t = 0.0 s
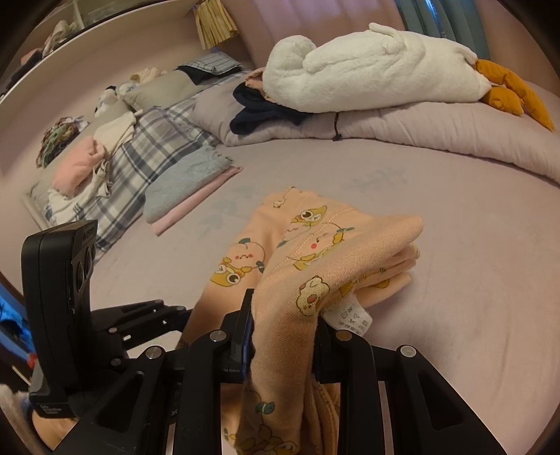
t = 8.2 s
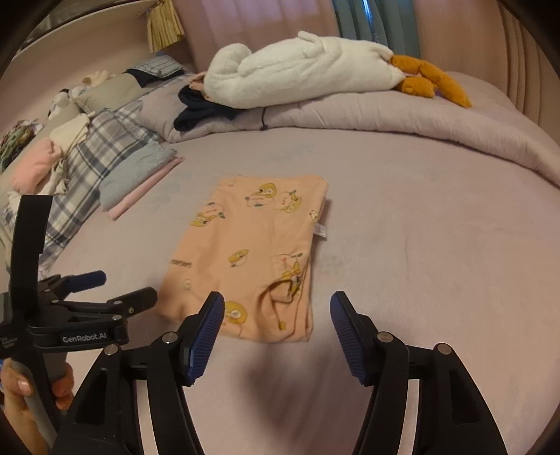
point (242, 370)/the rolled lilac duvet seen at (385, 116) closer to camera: Point (242, 370)
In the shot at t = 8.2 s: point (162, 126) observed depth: 65.1cm
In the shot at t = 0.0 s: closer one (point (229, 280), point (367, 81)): Point (229, 280)
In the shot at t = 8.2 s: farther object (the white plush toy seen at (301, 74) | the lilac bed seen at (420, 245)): The white plush toy
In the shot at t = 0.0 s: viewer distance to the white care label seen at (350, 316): 10.7cm
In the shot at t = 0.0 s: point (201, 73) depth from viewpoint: 81.4cm
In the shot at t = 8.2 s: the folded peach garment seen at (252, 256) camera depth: 22.3cm
